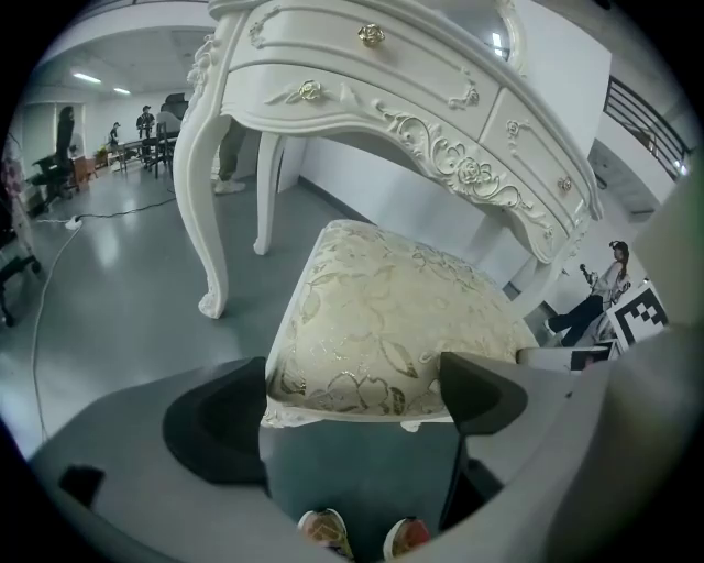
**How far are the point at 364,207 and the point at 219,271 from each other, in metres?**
1.188 metres

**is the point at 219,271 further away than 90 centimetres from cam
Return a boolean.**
false

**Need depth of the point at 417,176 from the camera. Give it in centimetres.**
94.6 centimetres

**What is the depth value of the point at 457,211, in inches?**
33.0 inches

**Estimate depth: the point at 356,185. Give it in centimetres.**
130.3 centimetres

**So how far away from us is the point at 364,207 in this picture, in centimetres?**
130.9 centimetres

